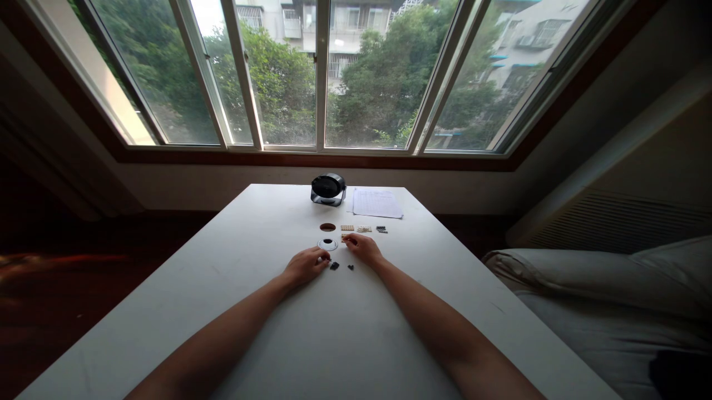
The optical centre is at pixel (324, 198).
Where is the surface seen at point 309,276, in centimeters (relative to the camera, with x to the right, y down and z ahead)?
(-3.7, 25.4, 42.5)

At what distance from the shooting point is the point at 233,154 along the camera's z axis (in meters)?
1.435

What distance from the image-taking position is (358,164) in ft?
5.006

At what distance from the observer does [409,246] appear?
57.7cm

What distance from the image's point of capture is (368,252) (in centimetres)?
47.6

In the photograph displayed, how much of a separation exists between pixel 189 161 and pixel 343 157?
53.43 inches

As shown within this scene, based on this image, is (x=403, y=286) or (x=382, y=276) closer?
(x=403, y=286)

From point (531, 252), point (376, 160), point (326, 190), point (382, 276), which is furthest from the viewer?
point (376, 160)

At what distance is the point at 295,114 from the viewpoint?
260.22 inches

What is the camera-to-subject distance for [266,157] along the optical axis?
143.9 centimetres

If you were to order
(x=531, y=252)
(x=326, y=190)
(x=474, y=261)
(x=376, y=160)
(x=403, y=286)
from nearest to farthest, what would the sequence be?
1. (x=403, y=286)
2. (x=474, y=261)
3. (x=326, y=190)
4. (x=531, y=252)
5. (x=376, y=160)

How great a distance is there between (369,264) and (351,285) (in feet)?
0.270

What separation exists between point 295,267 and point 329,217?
0.330m

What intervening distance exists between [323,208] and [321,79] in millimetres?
1025

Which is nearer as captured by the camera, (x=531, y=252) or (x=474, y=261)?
(x=474, y=261)

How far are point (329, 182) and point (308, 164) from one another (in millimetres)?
869

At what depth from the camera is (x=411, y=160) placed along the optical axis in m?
1.460

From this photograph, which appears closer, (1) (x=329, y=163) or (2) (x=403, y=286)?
(2) (x=403, y=286)

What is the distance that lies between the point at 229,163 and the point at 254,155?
0.936 feet

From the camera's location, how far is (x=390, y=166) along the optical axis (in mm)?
1562

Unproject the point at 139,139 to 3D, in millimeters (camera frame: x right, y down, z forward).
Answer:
(-1796, -766, 1670)

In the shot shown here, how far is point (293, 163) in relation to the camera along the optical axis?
1.526 metres

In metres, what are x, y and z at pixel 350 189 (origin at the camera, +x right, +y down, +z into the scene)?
(0.144, -0.069, 0.976)
